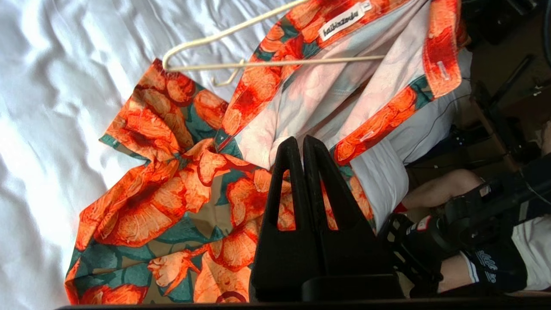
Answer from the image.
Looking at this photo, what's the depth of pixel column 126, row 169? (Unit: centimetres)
31.0
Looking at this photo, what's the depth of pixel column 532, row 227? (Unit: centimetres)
114.9
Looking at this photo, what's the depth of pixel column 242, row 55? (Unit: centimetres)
52.2
